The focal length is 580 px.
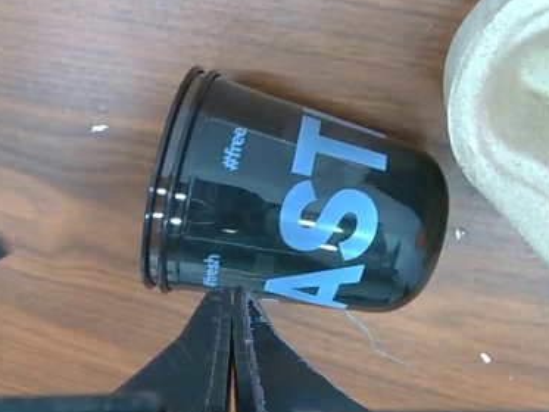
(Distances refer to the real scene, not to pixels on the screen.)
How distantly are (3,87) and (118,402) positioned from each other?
11.26 inches

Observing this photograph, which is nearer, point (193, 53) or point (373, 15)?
point (373, 15)

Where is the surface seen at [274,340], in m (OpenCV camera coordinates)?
(0.000, 0.025, 0.106)

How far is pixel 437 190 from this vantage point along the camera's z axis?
20.5cm

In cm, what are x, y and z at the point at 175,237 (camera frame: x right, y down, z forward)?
(-3.2, 1.0, 18.8)

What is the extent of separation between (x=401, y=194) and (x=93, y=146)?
159 mm

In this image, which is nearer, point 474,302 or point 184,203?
point 184,203

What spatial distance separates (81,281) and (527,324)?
0.226 meters

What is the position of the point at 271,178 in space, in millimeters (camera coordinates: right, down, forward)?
(-1, -9, 189)

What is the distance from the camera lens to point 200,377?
88 millimetres

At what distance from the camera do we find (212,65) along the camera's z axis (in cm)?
25.5

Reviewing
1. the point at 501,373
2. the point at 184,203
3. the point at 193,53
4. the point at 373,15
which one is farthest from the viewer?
the point at 501,373

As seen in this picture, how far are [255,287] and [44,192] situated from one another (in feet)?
0.498

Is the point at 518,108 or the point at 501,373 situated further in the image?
the point at 501,373

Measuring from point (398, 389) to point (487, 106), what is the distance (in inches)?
6.75

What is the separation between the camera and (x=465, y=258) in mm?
260

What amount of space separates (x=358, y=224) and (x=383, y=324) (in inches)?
4.12

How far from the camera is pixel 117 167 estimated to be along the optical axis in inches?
11.15

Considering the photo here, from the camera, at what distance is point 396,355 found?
0.286 metres

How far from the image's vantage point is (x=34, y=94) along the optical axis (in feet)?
0.916

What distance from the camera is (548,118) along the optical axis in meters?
0.191

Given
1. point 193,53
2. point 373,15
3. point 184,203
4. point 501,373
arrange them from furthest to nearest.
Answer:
1. point 501,373
2. point 193,53
3. point 373,15
4. point 184,203

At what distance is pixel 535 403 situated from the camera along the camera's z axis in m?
0.278
